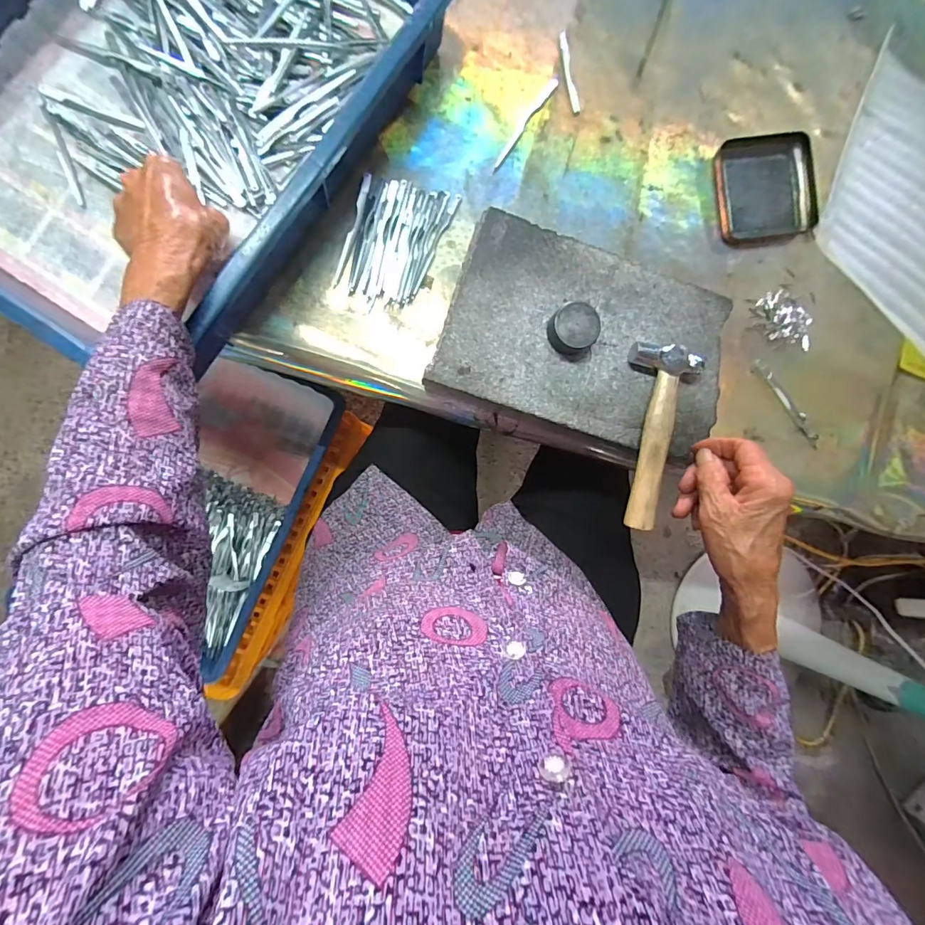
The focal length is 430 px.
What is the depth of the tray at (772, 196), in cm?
43.5
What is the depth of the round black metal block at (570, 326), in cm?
34.9
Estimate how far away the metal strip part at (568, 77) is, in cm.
41.9
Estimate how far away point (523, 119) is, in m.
0.403
